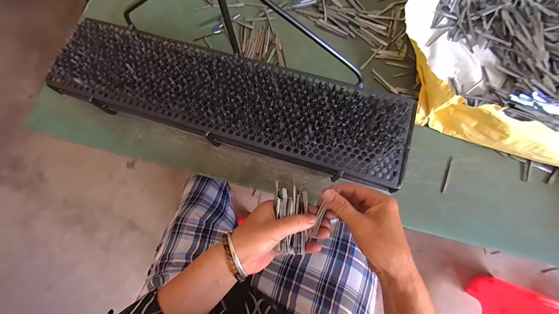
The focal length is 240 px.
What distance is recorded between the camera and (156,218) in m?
1.02

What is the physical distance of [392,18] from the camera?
485 mm

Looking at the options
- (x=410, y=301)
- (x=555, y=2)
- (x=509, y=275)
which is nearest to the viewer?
(x=410, y=301)

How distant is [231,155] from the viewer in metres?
0.43

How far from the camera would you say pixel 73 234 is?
1.04 m

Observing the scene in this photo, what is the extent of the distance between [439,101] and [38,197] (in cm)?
158.5

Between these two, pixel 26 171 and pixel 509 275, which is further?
pixel 26 171

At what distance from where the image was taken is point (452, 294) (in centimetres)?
92.1

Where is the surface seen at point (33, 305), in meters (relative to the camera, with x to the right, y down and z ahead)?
(-1.020, 0.616, 0.981)

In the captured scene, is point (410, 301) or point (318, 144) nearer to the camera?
point (410, 301)

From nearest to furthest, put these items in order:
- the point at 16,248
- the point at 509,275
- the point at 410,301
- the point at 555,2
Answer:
the point at 410,301, the point at 555,2, the point at 509,275, the point at 16,248

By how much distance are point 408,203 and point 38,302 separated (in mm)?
1440

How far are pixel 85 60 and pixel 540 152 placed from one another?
29.80 inches

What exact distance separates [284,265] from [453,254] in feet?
2.85

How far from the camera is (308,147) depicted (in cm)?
35.7

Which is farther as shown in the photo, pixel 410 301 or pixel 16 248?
pixel 16 248

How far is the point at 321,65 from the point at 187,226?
16.63 inches

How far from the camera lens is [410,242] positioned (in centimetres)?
95.7

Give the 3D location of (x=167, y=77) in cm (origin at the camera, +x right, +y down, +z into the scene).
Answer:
(-18.3, -12.9, 38.5)

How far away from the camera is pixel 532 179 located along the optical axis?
0.40m

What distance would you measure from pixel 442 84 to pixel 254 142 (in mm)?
308

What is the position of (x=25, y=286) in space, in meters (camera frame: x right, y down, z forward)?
(-1.106, 0.564, 1.030)

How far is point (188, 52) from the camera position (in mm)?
400
